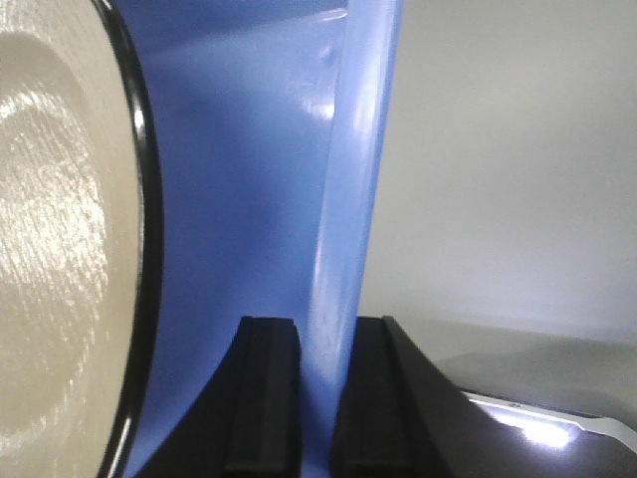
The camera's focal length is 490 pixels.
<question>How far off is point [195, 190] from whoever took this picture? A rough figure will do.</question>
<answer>19 centimeters.</answer>
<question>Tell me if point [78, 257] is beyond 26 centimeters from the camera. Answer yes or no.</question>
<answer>No.</answer>
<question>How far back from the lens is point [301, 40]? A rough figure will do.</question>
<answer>16 centimeters.</answer>
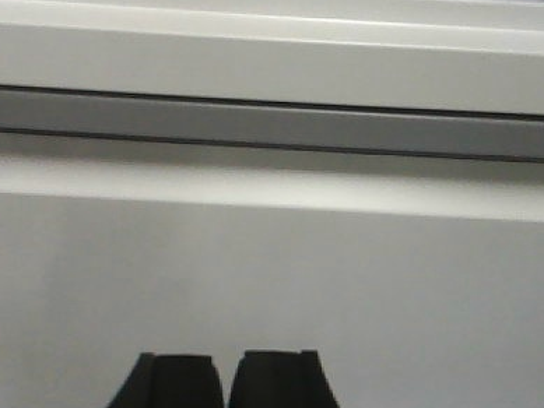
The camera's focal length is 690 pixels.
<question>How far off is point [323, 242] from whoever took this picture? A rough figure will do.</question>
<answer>29 centimeters.</answer>
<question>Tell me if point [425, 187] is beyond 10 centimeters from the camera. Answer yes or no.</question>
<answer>Yes.</answer>
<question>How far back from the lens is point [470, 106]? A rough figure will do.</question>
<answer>27 centimeters.</answer>
